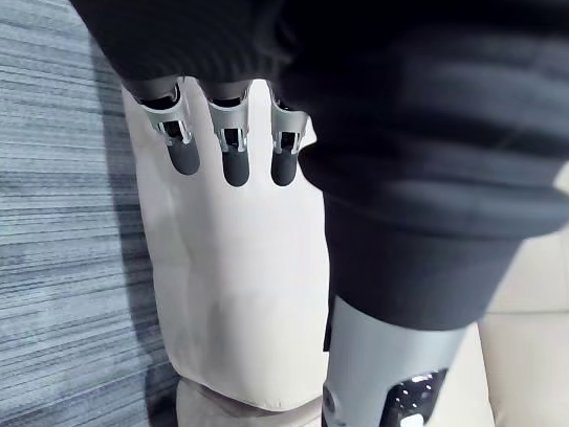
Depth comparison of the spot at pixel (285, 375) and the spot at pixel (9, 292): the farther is the spot at pixel (9, 292).
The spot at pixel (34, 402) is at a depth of 46.6 cm.
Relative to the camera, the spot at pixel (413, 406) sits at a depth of 6.4 cm.
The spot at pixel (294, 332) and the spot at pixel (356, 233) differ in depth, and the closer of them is the spot at pixel (356, 233).
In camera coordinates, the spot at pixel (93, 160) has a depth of 55.7 cm.
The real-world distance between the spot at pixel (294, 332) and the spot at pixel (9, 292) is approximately 42.9 cm.
